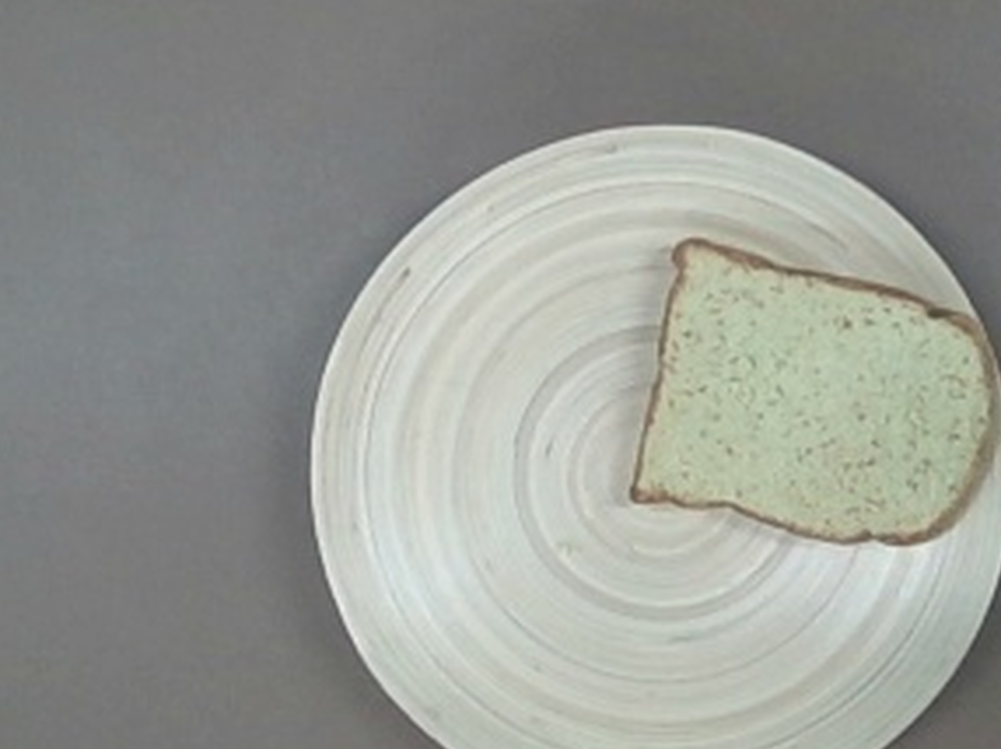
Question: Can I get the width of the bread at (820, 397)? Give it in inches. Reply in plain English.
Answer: The physical width of the bread at (820, 397) comes out to 5.6 inches.

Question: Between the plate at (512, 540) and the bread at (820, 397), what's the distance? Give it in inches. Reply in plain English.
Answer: The 3D distance between the plate at (512, 540) and the bread at (820, 397) comes to 5.9 inches.

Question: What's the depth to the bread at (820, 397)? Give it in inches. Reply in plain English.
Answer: The bread at (820, 397) is at a depth of 22.4 inches.

